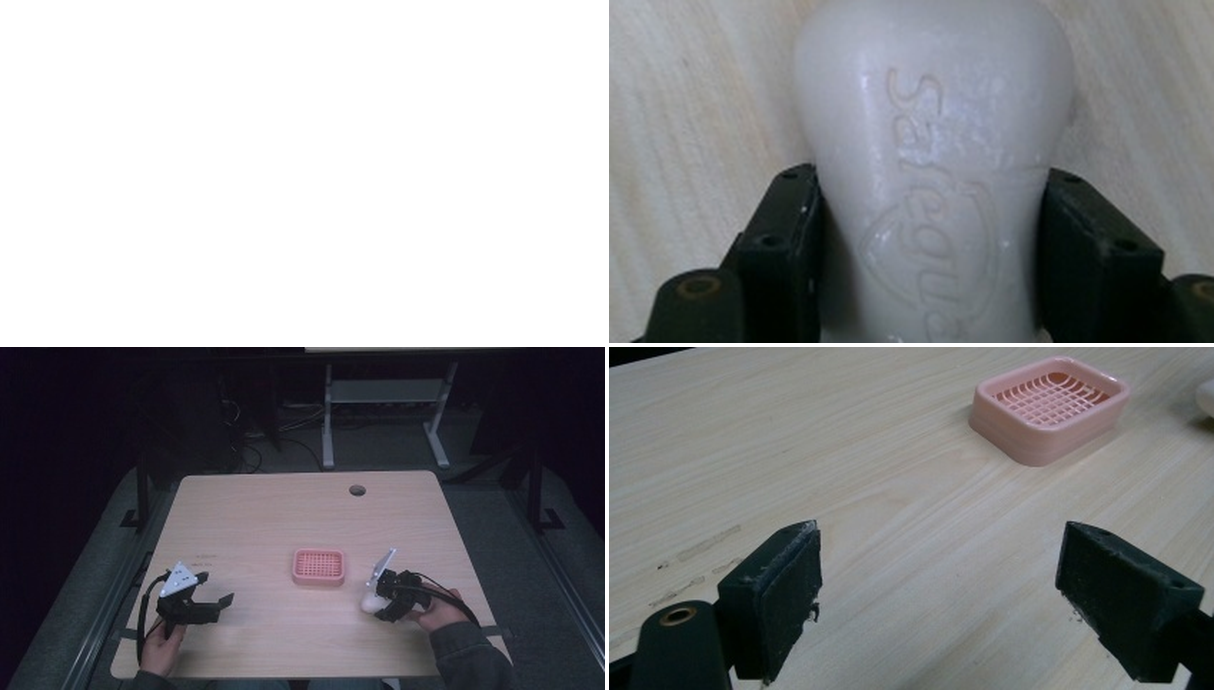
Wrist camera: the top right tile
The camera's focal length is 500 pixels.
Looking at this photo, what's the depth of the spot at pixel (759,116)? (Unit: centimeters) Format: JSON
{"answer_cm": 12.0}
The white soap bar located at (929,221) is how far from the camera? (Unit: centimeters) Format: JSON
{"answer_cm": 6.9}
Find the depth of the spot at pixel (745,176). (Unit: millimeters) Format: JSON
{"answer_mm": 121}
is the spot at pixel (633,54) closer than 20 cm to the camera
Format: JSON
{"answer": true}
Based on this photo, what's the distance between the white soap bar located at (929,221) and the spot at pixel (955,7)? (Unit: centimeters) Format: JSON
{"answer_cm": 3.0}
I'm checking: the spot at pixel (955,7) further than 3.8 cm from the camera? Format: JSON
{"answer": true}
